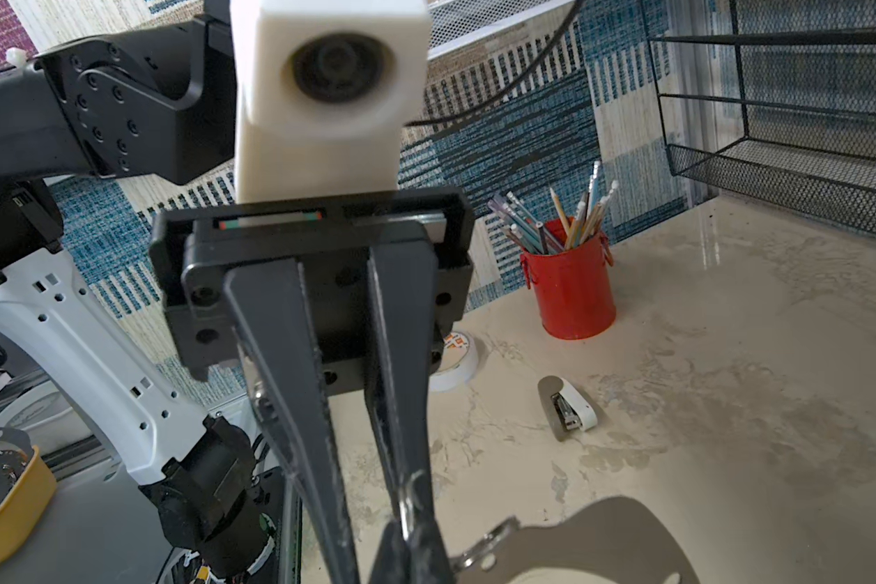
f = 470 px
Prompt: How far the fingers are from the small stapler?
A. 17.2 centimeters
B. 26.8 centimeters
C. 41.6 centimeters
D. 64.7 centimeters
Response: C

